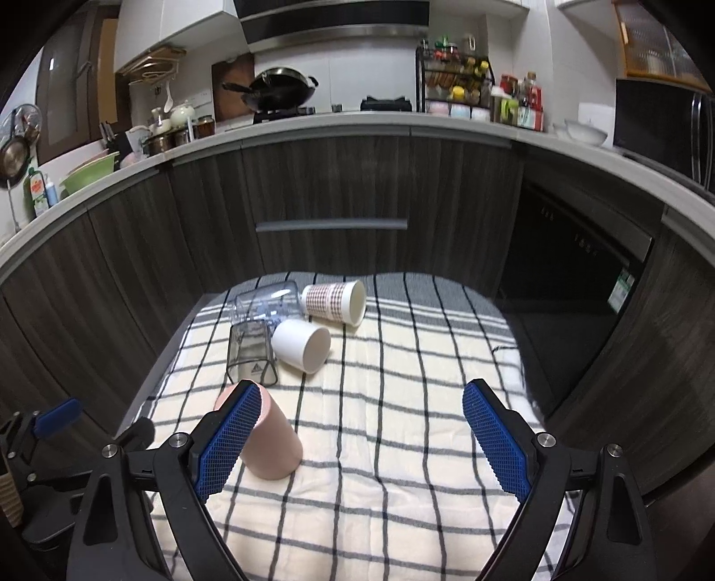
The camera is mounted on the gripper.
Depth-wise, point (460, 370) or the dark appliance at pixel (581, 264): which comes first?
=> Point (460, 370)
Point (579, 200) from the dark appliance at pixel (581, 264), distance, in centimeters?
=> About 16.1 centimetres
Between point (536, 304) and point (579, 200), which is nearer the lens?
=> Point (579, 200)
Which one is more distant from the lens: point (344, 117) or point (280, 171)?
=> Point (280, 171)
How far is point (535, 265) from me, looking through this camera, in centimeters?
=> About 75.8 centimetres
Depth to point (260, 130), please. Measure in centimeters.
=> About 75.7 centimetres
